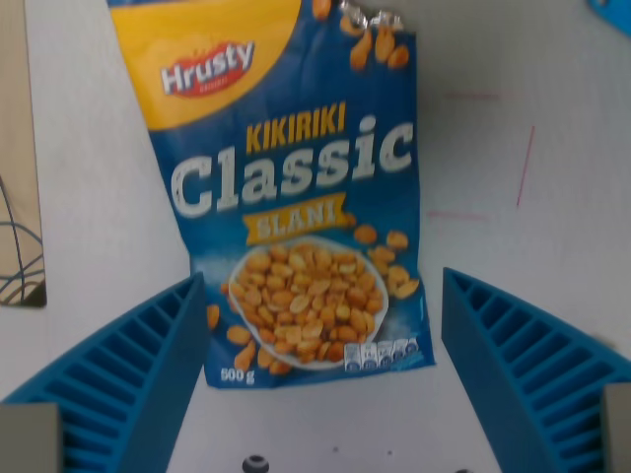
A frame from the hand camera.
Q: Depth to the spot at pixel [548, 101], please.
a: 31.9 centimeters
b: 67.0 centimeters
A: a
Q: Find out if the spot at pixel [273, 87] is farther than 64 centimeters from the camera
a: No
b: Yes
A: a
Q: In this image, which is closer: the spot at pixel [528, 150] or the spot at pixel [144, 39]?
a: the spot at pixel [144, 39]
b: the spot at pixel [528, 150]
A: a
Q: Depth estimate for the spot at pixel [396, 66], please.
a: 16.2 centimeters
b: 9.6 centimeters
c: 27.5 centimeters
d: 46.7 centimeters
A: c
